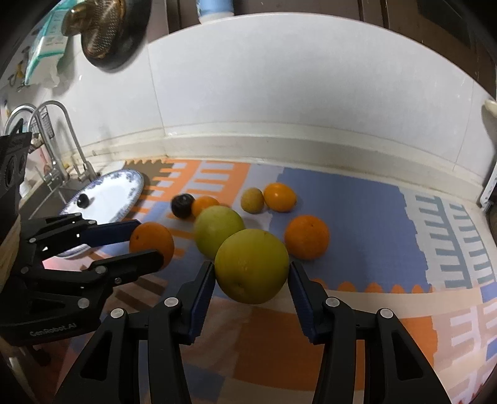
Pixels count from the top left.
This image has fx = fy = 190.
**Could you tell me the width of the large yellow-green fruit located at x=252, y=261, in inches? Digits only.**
1.7

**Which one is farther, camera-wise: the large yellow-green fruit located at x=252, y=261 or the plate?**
plate

